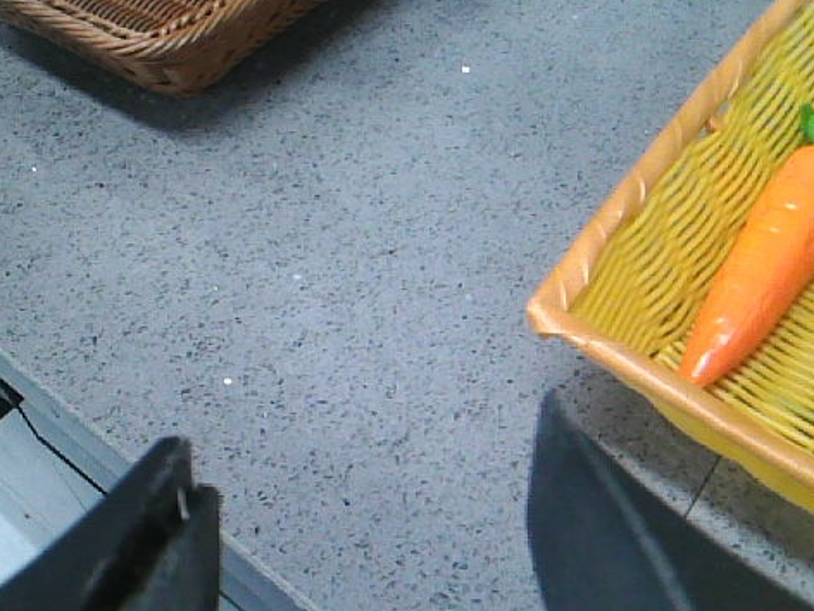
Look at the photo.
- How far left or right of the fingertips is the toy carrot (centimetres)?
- right: 18 cm
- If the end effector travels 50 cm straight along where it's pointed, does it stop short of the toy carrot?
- no
